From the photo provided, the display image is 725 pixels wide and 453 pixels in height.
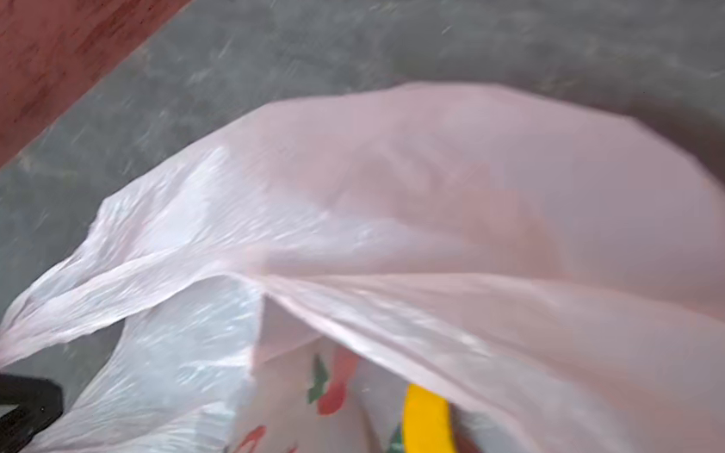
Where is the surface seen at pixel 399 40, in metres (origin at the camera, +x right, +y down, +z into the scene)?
(0.027, -0.144, 0.479)

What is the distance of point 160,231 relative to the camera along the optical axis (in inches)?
9.06

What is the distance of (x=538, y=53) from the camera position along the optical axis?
1.462 ft

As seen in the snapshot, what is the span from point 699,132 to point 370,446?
275 millimetres

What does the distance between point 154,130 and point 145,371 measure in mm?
291

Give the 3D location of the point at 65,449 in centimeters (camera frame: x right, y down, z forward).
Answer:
(-13.7, 9.5, 25.5)

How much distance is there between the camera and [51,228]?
477mm

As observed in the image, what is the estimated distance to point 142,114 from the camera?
0.51m

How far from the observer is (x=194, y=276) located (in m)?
0.22

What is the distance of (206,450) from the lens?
252 mm

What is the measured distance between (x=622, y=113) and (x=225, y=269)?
309mm

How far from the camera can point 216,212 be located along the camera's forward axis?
0.23m

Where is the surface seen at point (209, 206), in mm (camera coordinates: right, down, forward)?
(-63, -8, 231)

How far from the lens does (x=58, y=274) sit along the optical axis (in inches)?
9.36

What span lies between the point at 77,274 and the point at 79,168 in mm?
308

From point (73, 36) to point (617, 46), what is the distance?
1.612ft

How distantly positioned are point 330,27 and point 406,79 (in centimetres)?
9.3

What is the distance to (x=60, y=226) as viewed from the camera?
476mm
